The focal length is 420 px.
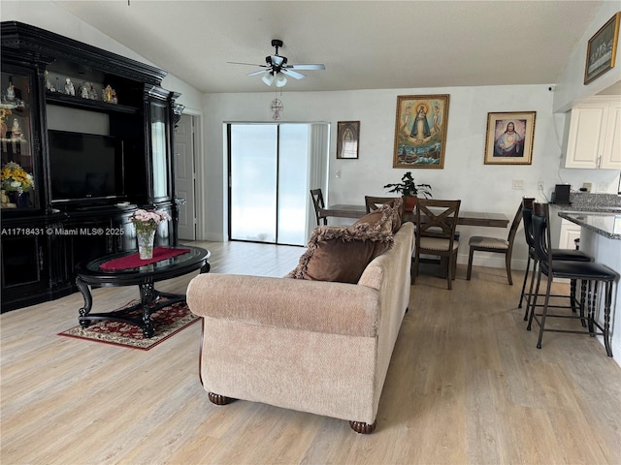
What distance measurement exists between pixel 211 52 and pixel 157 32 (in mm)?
661

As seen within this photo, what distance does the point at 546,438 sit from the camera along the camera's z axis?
78.8 inches

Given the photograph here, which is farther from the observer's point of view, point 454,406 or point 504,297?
point 504,297

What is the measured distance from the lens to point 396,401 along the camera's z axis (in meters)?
2.29

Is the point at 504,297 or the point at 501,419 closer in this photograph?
the point at 501,419

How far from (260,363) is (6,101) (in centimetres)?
325

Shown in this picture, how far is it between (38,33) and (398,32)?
3.26 metres

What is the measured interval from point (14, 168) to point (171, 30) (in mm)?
2202

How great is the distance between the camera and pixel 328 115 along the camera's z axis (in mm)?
6234

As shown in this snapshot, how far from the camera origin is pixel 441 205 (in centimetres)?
444

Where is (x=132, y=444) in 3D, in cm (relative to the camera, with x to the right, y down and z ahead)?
(-81, 96, 193)

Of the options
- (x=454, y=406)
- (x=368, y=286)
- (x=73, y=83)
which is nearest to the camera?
(x=368, y=286)

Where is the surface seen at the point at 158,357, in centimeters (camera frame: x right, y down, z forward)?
(-100, 83, 279)

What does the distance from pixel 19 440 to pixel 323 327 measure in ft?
4.90

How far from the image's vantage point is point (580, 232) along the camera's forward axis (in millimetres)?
4398

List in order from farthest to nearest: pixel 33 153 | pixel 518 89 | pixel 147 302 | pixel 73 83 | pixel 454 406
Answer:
pixel 518 89, pixel 73 83, pixel 33 153, pixel 147 302, pixel 454 406

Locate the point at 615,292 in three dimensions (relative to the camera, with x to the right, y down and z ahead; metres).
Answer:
(2.16, 0.42, 2.99)

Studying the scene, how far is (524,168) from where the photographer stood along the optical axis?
5465 millimetres

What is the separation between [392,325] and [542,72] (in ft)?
13.3

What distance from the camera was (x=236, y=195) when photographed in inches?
280

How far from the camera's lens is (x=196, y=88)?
657cm

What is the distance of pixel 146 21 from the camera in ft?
14.7

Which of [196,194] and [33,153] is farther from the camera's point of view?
[196,194]
